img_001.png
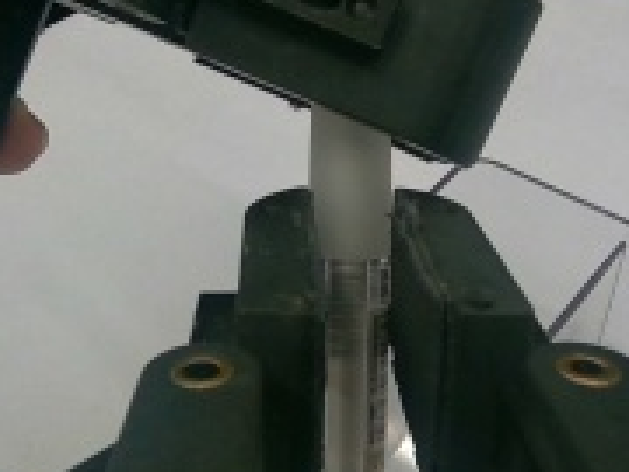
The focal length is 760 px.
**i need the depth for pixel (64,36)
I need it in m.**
That's 0.460 m.

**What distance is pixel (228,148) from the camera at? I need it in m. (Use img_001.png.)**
It's about 0.372 m away.

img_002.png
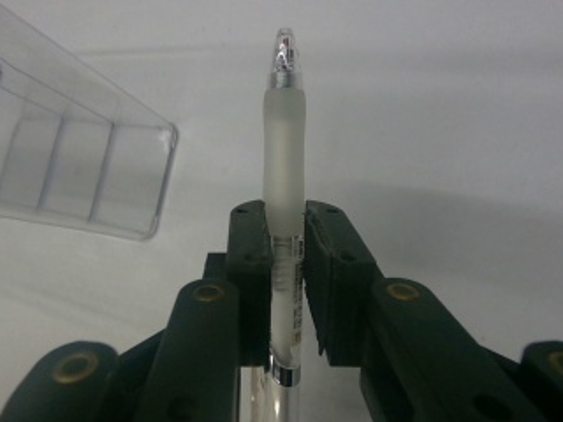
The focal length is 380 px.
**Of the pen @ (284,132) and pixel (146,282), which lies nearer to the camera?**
It looks like the pen @ (284,132) is nearer.

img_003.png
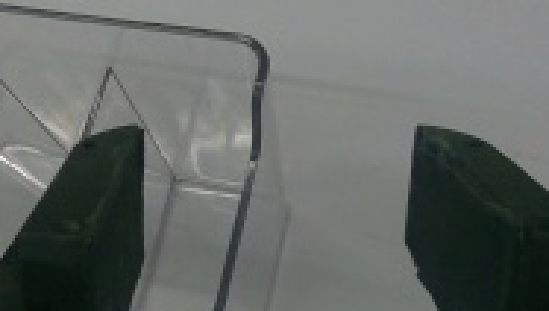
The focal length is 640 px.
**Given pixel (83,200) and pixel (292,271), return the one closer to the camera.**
Pixel (83,200) is the nearer one.

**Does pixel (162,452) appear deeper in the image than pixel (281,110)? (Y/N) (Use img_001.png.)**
N

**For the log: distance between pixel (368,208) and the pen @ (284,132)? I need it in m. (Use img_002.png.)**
Somewhere around 0.076 m.

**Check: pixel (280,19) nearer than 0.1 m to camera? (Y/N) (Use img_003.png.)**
N

